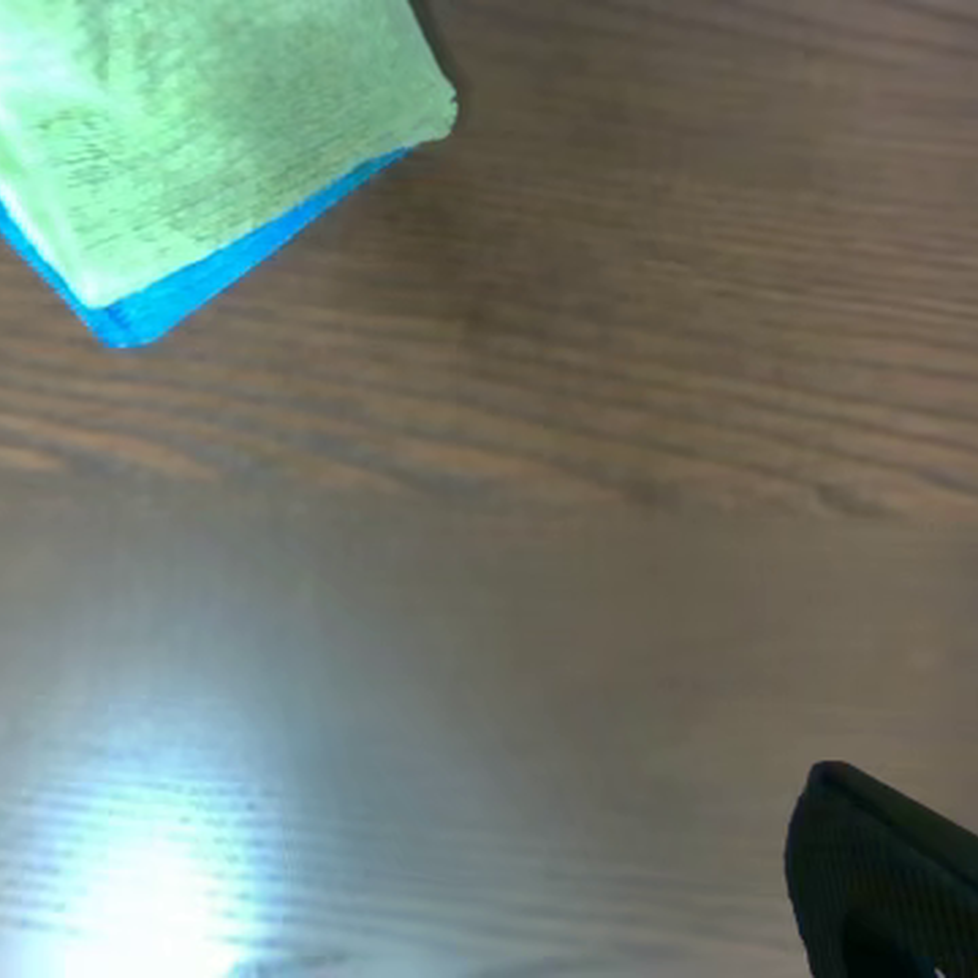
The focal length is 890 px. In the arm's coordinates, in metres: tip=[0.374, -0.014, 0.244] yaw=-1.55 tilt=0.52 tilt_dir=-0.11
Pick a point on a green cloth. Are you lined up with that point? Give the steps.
Green cloth: at (118, 107)
Going straight down, the gripper lands at: (324, 613)
Offset right in the image ≈ -0.069 m
Offset up in the image ≈ 0.165 m
Image right, in the arm's axes = (cos(yaw), sin(yaw)) = (cos(-1.55), sin(-1.55)) = (0.021, -1.000)
Image up, in the arm's axes = (-sin(yaw), cos(yaw)) = (1.000, 0.021)
Move = offset right × image right + offset up × image up = -0.069 × (0.021, -1.000) + 0.165 × (1.000, 0.021) = (0.164, 0.072) m
Target = tip + move = (0.374, -0.014) + (0.164, 0.072) = (0.538, 0.058) m
Distance to move = √(0.164² + 0.072²) = 0.179 m
Lined up (within 0.02 m)? 0.179 ≥ 0.02, so no
